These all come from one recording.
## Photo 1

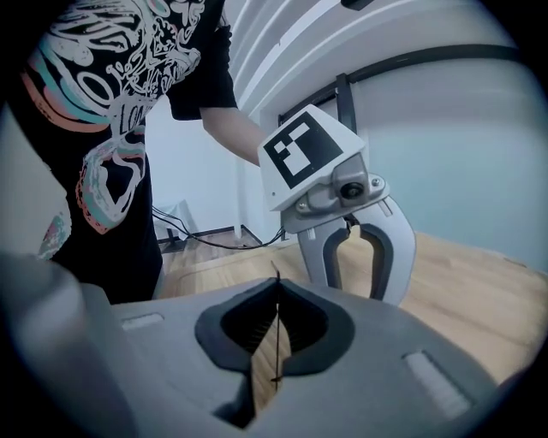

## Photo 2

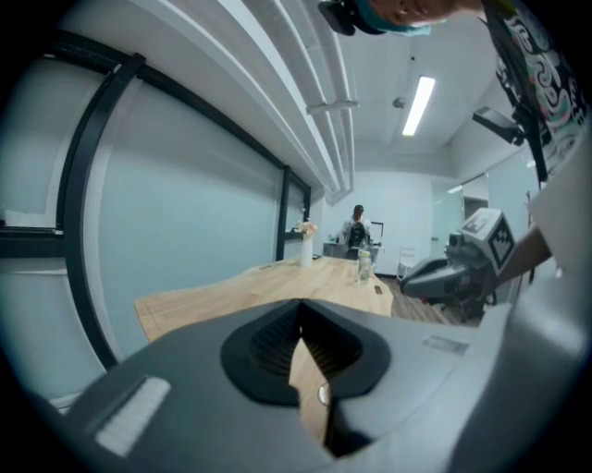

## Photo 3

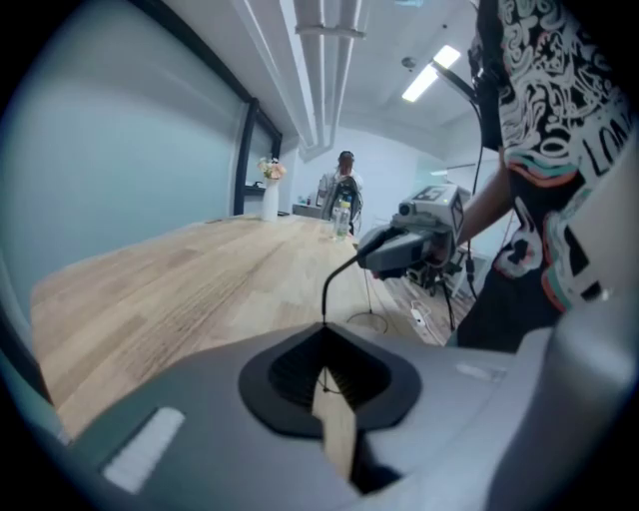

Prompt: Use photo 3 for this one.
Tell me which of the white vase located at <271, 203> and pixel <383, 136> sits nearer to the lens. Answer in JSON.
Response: {"answer": "white vase located at <271, 203>"}

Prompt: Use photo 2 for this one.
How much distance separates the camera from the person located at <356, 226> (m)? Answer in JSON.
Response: {"answer_m": 2.364}

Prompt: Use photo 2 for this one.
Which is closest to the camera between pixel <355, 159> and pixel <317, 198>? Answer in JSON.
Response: {"answer": "pixel <317, 198>"}

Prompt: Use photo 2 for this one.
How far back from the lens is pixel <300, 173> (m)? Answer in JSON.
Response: {"answer_m": 1.953}

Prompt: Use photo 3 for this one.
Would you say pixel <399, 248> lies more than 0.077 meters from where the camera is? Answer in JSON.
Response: {"answer": true}

